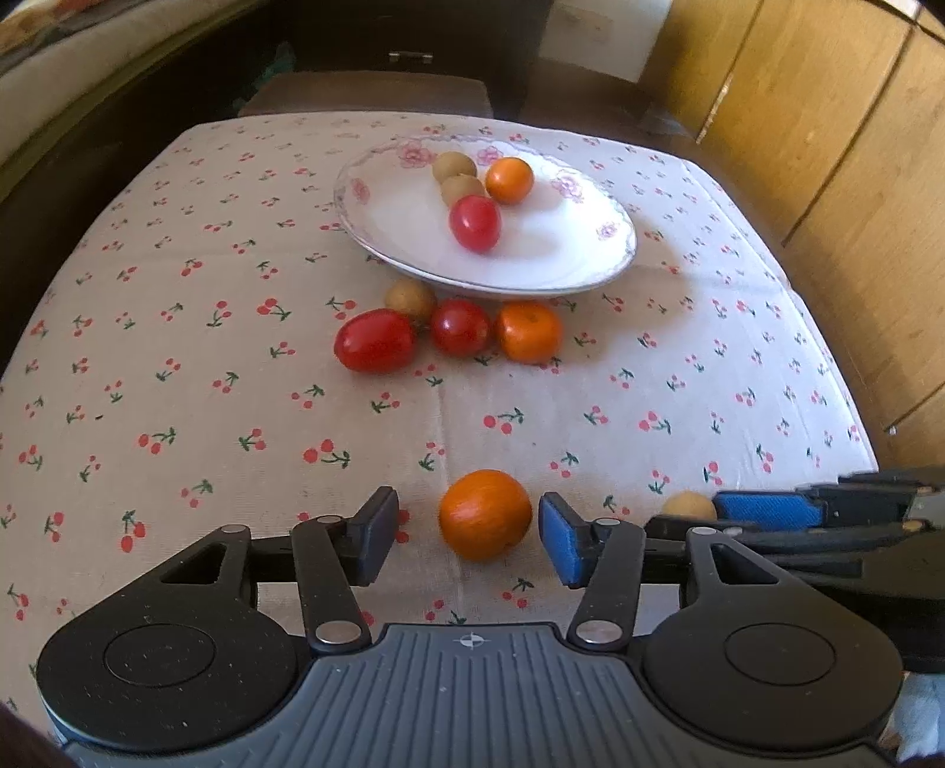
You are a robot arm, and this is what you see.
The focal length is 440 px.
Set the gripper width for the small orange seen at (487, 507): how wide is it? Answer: Roughly 31 mm.
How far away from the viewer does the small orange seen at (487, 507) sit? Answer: Close to 137 mm.
